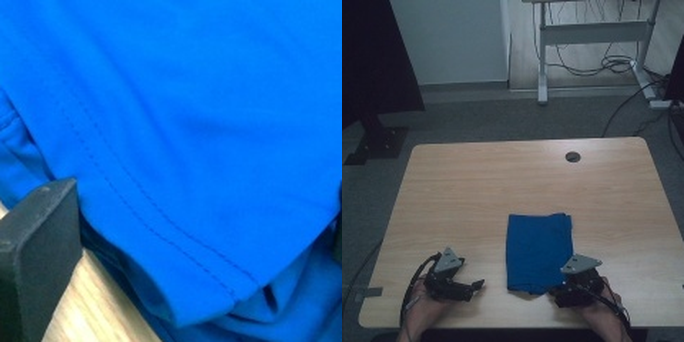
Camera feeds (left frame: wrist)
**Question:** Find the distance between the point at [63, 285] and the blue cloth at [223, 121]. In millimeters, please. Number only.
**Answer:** 66

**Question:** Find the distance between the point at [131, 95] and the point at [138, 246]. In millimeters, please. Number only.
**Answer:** 51

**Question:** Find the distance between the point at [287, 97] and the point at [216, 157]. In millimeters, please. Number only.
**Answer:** 38

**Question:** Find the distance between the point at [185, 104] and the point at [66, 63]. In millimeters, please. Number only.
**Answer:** 41

